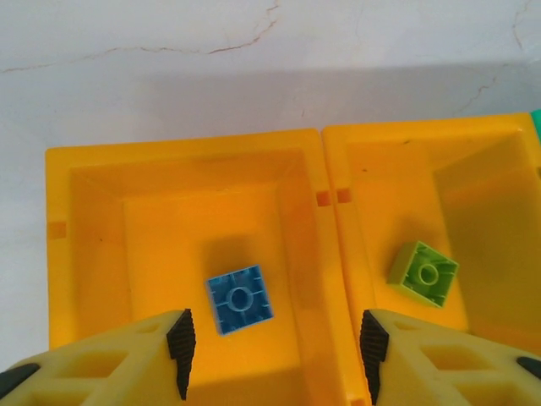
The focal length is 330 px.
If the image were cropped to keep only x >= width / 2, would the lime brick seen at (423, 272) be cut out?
no
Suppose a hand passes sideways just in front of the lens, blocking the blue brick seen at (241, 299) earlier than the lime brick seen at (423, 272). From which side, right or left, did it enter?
left
